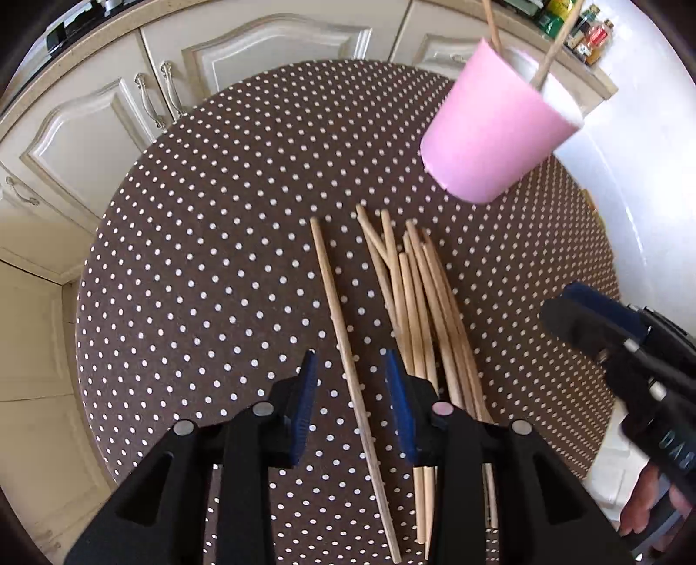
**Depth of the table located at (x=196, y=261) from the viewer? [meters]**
0.14 meters

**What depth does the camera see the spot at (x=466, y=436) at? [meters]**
0.06 meters

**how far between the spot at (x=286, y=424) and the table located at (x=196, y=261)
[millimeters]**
118 millimeters

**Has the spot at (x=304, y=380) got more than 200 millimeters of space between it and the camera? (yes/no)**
no

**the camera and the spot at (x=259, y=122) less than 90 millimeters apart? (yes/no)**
no

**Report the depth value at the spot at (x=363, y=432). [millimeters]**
137 millimeters

